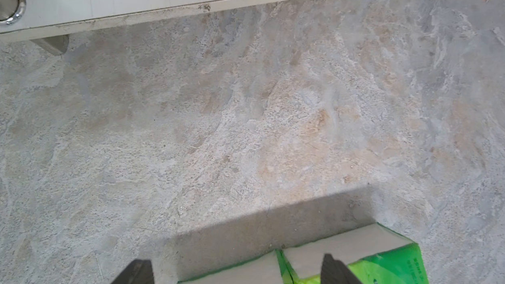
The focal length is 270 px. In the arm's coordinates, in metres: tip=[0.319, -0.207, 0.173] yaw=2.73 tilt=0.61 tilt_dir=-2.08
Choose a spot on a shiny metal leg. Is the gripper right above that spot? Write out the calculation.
Shiny metal leg: at (54, 44)
Going straight down, the gripper lands at: (229, 195)
Error right in the image ≈ -0.159 m
Error up in the image ≈ 0.128 m
Image right, in the arm's axes = (cos(yaw), sin(yaw)) = (cos(2.73), sin(2.73)) = (-0.916, 0.400)
Image up, in the arm's axes = (-sin(yaw), cos(yaw)) = (-0.400, -0.916)
Move = error right × image right + error up × image up = -0.159 × (-0.916, 0.400) + 0.128 × (-0.400, -0.916) = (0.094, -0.181) m
Goal = tip + move = (0.319, -0.207) + (0.094, -0.181) = (0.413, -0.388) m
Distance to move = √(0.094² + (-0.181)²) = 0.204 m
Lined up (within 0.02 m)? 0.204 ≥ 0.02, so no
